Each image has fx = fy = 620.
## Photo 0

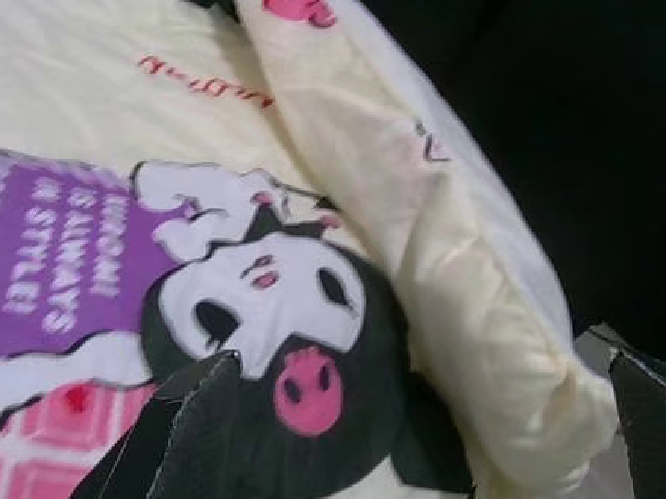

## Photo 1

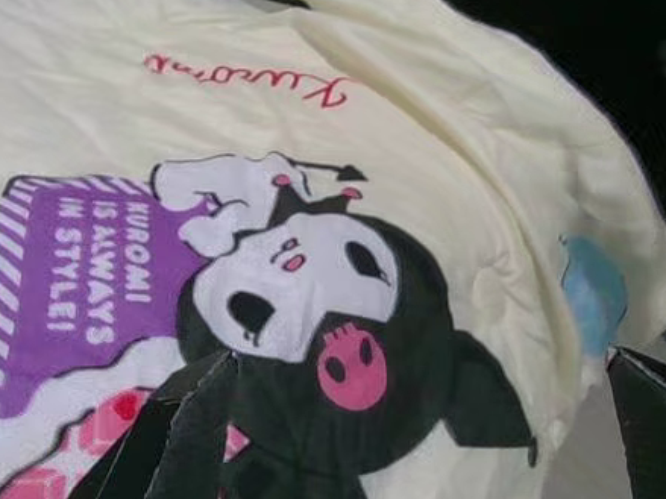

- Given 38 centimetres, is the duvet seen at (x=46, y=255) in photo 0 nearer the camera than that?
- yes
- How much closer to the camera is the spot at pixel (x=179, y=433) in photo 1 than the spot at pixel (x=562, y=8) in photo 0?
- 80.7 centimetres
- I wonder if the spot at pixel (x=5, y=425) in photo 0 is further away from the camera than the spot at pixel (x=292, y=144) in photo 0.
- no
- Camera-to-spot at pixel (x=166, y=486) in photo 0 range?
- roughly 7.5 centimetres
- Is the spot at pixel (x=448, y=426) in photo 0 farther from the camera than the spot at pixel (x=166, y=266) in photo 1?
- yes
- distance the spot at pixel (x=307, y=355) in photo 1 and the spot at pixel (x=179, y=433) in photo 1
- roughly 16.1 centimetres
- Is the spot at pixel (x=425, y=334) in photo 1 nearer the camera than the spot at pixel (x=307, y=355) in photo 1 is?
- no
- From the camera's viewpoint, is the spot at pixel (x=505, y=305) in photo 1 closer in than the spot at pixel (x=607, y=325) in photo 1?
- yes
